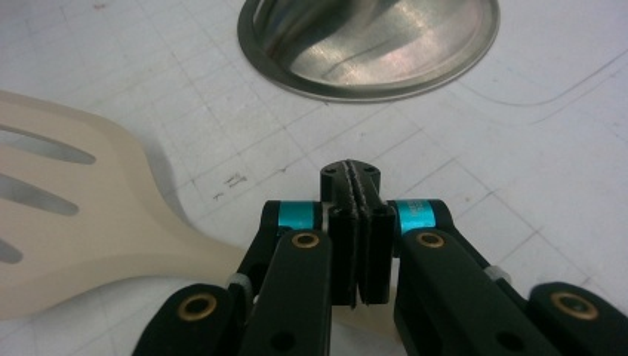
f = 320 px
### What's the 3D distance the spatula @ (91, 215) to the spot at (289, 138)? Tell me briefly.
~3.3 in

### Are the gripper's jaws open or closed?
Closed

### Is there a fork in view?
No, there is no fork in view.

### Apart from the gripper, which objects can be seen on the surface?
A beige slotted spatula and a shiny round metal dish are on the surface.

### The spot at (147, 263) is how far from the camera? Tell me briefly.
About 4.6 in from the camera.

